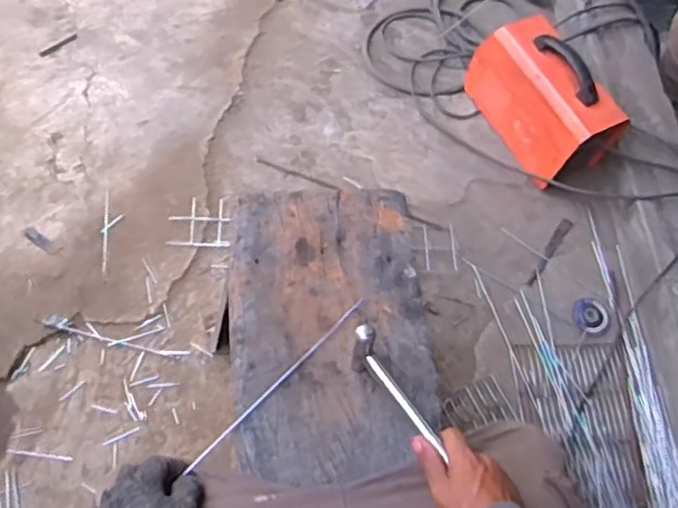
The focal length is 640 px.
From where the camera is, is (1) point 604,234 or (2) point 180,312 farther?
(1) point 604,234

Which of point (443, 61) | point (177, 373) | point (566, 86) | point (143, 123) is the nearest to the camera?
point (177, 373)

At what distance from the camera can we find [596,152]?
141.1cm

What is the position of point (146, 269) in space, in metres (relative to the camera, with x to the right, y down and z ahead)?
(-0.379, 0.031, 1.249)

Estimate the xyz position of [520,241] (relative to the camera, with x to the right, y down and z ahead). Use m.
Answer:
(0.383, -0.027, 1.348)

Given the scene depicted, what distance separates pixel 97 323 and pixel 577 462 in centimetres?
92.4

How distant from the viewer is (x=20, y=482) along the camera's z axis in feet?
3.494

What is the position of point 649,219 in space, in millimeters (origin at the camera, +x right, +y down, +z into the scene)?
(630, -70, 1302)

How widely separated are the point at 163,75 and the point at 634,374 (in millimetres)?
1207

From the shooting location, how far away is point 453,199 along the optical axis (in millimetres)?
1373

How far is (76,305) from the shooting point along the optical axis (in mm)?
1222

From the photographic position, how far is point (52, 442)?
109.9 centimetres

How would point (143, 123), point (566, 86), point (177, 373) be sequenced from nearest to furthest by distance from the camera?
point (177, 373), point (566, 86), point (143, 123)

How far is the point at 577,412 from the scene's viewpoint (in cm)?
118.6

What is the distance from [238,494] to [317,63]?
113.5 centimetres

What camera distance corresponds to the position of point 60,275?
124.7 centimetres

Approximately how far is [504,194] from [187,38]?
0.855 meters

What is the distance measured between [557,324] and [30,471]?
1006 millimetres

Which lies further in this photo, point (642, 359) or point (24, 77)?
point (24, 77)

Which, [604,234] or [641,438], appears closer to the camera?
[641,438]

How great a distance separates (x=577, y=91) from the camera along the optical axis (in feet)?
4.220

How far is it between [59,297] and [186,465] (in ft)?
2.149

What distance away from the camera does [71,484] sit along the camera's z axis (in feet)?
3.495
